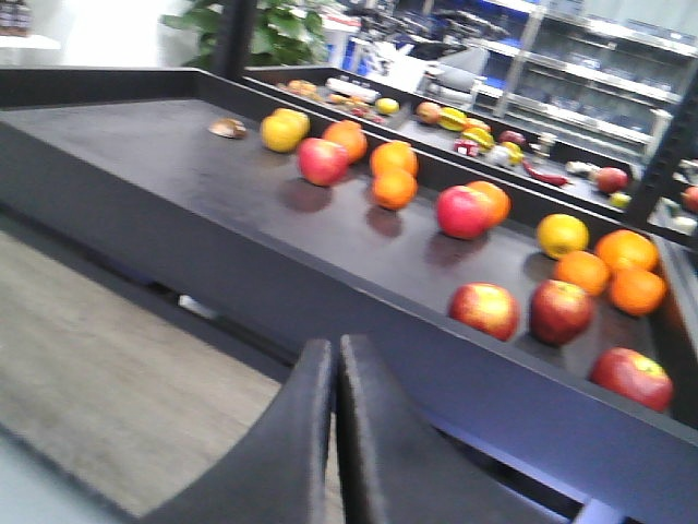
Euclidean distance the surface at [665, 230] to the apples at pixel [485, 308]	30.4 in.
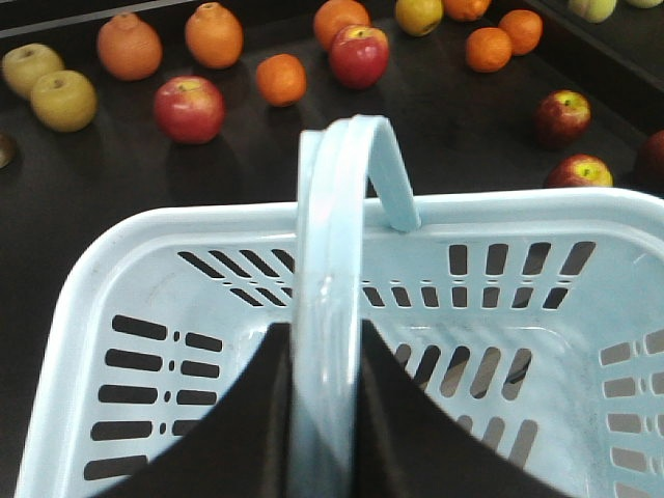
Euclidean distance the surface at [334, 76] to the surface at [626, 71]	17.4 in.
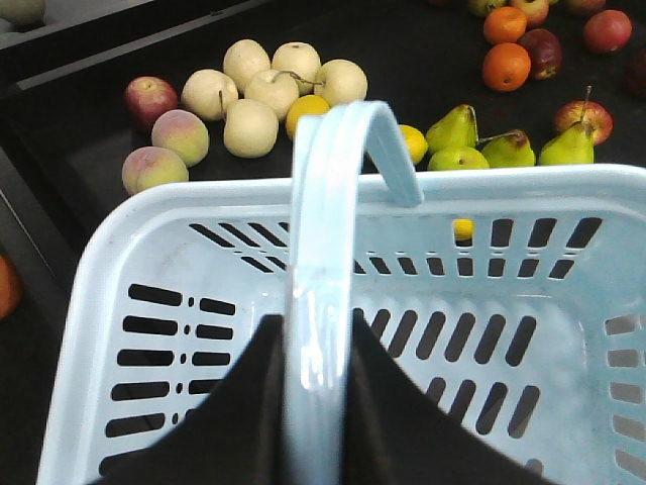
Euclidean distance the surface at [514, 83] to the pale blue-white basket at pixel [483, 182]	27.5 in.
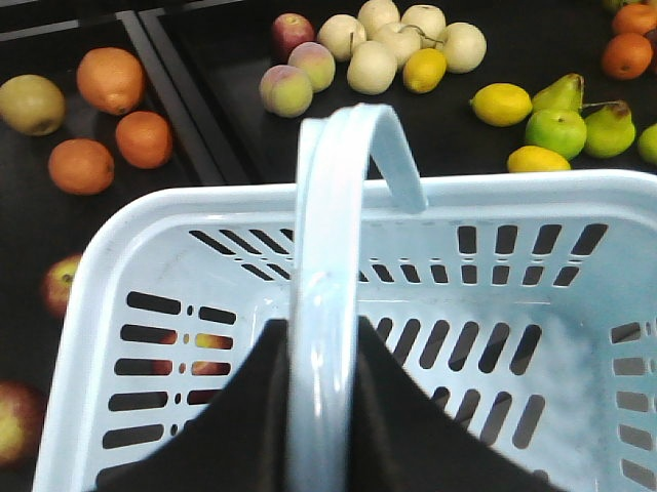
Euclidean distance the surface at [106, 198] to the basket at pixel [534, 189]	23.2 in.
